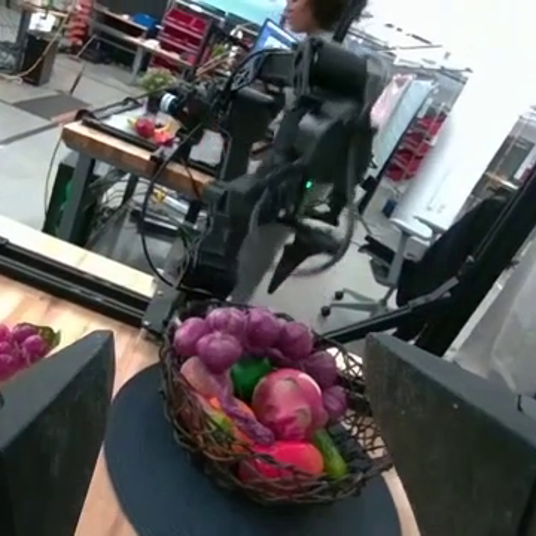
The along-axis distance from the fingertips to the basket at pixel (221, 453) works out to 32 centimetres.
For pointing at the basket, the required shift in the wrist image is down.
